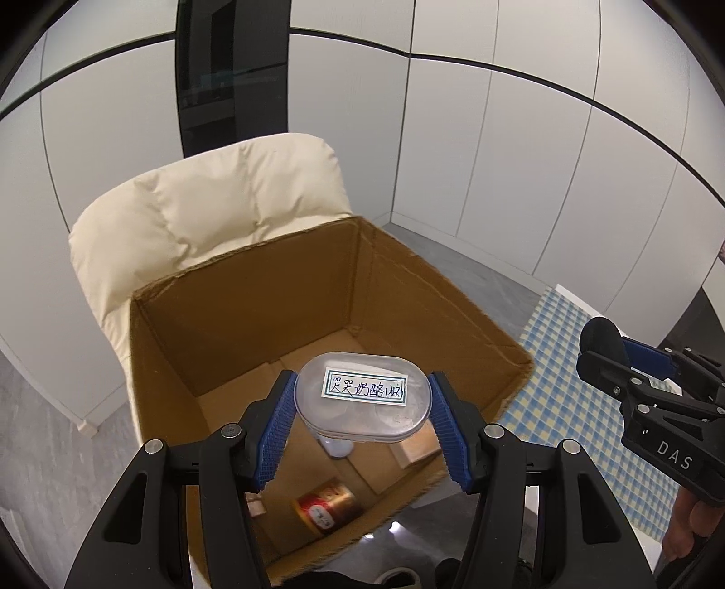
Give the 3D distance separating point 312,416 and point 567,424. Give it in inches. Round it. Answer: About 17 in
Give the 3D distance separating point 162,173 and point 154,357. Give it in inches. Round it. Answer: About 12 in
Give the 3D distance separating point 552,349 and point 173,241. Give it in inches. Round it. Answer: About 28 in
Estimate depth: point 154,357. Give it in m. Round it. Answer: About 0.23 m
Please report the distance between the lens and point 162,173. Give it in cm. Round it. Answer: About 33 cm
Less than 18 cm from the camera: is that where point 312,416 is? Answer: Yes
